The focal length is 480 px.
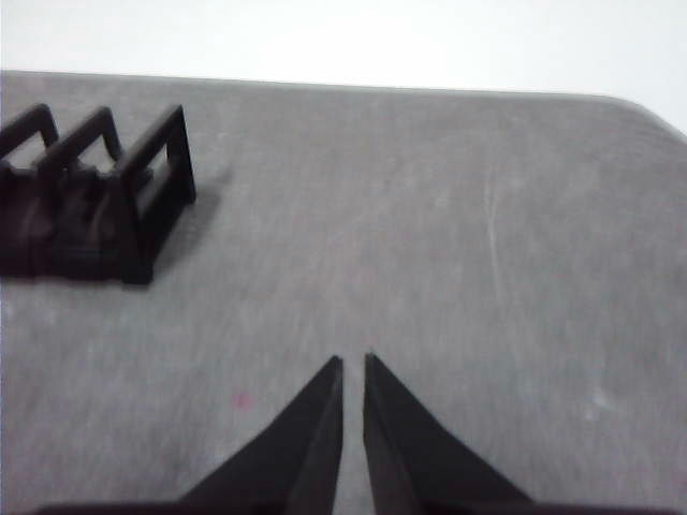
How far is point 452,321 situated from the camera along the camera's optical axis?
0.993 feet

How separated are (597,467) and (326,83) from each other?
22.90 inches

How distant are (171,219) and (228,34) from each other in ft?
1.252

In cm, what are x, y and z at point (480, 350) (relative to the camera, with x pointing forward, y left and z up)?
(28.4, -7.5, -5.5)

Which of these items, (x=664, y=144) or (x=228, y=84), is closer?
(x=664, y=144)

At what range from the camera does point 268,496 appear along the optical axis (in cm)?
6.8

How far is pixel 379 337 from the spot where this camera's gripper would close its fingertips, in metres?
0.167

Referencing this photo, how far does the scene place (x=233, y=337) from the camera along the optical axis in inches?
11.13

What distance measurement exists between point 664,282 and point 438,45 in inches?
17.27

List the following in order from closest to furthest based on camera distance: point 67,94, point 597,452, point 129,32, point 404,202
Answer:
1. point 597,452
2. point 404,202
3. point 67,94
4. point 129,32

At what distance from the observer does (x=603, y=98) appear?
2.247 feet

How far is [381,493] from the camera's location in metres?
0.100

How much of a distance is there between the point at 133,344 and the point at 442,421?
175 millimetres

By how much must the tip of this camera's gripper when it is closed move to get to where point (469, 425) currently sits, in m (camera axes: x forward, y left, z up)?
(0.119, -0.058, -0.055)

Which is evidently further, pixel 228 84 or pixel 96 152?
pixel 228 84

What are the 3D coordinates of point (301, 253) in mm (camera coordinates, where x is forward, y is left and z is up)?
(353, 37, 2)

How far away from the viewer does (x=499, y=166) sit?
0.494m

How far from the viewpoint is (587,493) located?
0.217 metres

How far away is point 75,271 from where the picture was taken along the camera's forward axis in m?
0.312

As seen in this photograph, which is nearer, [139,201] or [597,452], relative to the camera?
[597,452]

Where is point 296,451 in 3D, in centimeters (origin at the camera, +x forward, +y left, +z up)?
(7.9, 0.9, -3.2)

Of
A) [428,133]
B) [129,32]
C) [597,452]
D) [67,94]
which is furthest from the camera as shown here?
[129,32]

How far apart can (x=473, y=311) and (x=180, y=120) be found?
0.827 feet

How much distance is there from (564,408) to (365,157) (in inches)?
12.54

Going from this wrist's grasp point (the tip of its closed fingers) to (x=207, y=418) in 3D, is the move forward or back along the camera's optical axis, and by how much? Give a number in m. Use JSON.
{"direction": "forward", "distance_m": 0.115}

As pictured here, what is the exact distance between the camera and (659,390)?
0.267m

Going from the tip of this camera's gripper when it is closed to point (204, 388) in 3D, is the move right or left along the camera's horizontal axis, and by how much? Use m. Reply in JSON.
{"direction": "left", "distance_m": 0.078}
